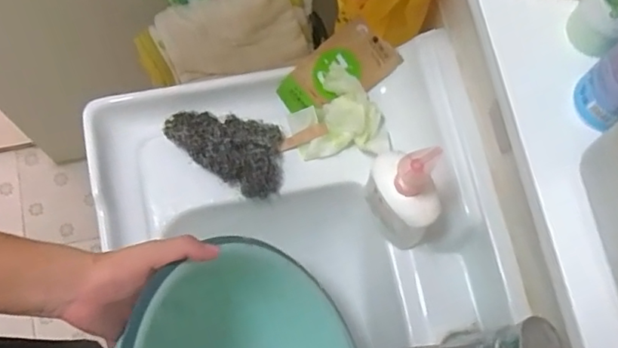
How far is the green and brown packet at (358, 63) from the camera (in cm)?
72.3
